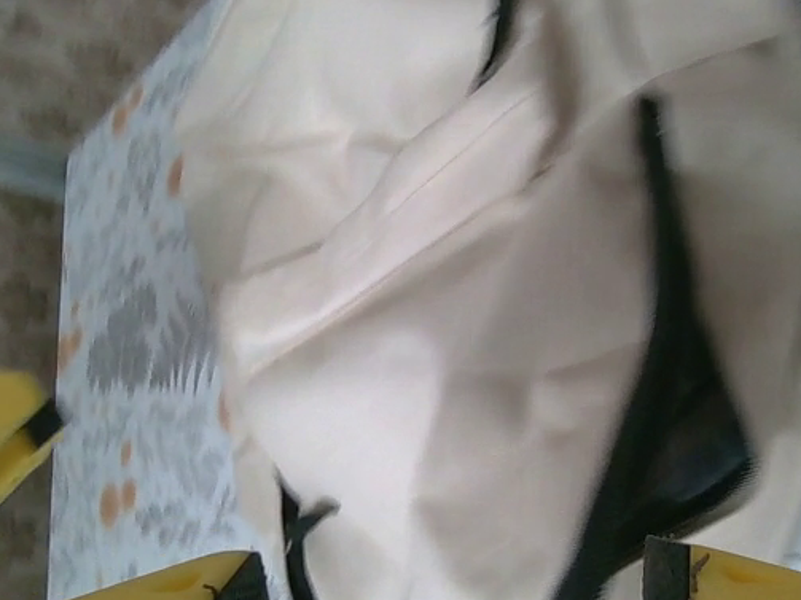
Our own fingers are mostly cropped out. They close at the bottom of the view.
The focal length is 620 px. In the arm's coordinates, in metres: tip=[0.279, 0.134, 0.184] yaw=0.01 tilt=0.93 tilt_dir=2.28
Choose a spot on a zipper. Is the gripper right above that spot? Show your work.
Zipper: pixel (642, 490)
Spot straight below the gripper: (623, 544)
Gap right in the picture ≈ 0.001 m
Gap up in the picture ≈ 0.011 m
Picture right, in the arm's axes = (cos(yaw), sin(yaw)) = (cos(0.01), sin(0.01)) = (1.000, 0.010)
Picture up, in the arm's axes = (-sin(yaw), cos(yaw)) = (-0.010, 1.000)
Move = gap right × picture right + gap up × picture up = 0.001 × (1.000, 0.010) + 0.011 × (-0.010, 1.000) = (0.001, 0.011) m
Goal = tip + move = (0.279, 0.134) + (0.001, 0.011) = (0.280, 0.145) m
Length of the move = √(0.001² + 0.011²) = 0.011 m
Lined up (within 0.02 m)? 0.011 < 0.02, so yes
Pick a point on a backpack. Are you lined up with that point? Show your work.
Backpack: pixel (521, 222)
Spot straight below the gripper: (623, 544)
Gap right in the picture ≈ -0.033 m
Gap up in the picture ≈ 0.089 m
Picture right, in the arm's axes = (cos(yaw), sin(yaw)) = (cos(0.01), sin(0.01)) = (1.000, 0.010)
Picture up, in the arm's axes = (-sin(yaw), cos(yaw)) = (-0.010, 1.000)
Move = gap right × picture right + gap up × picture up = -0.033 × (1.000, 0.010) + 0.089 × (-0.010, 1.000) = (-0.034, 0.089) m
Goal = tip + move = (0.279, 0.134) + (-0.034, 0.089) = (0.245, 0.223) m
Length of the move = √((-0.034)² + 0.089²) = 0.095 m
Lined up (within 0.02 m)? 0.095 ≥ 0.02, so no
